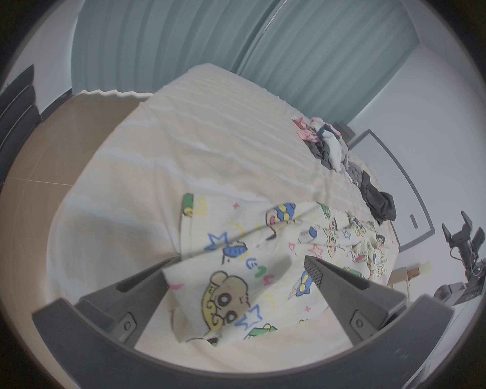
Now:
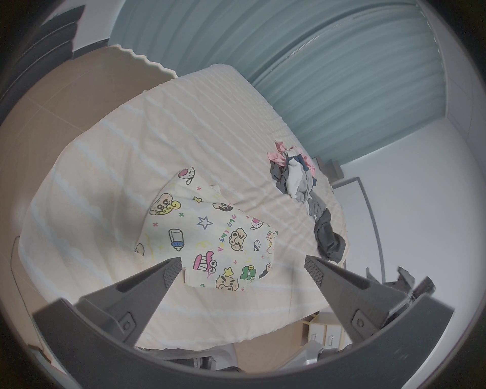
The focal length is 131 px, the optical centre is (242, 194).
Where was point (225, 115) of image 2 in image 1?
[242, 106]
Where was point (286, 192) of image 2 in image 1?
[331, 168]
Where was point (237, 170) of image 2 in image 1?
[292, 160]
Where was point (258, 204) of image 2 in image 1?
[325, 189]
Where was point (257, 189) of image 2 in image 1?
[315, 173]
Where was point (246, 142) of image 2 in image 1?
[277, 128]
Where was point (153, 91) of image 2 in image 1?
[152, 99]
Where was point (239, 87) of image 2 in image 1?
[231, 78]
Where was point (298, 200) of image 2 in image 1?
[341, 172]
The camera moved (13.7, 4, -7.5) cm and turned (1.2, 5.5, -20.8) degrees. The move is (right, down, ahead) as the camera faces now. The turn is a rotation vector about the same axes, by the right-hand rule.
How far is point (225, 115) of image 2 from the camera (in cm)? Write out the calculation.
Same point in image 1: (242, 106)
Lens distortion: too large to triangulate
Depth ≈ 48.0 cm
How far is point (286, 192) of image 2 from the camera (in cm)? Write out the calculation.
Same point in image 1: (331, 168)
Lens distortion: too large to triangulate
Depth ≈ 59.9 cm
